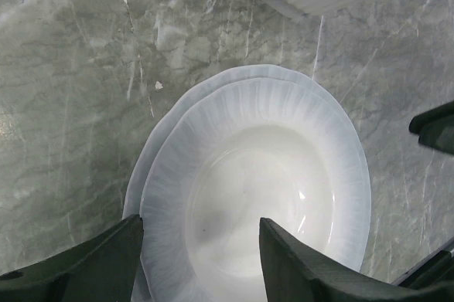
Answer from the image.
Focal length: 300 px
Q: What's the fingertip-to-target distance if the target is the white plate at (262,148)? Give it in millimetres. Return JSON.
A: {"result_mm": 90}
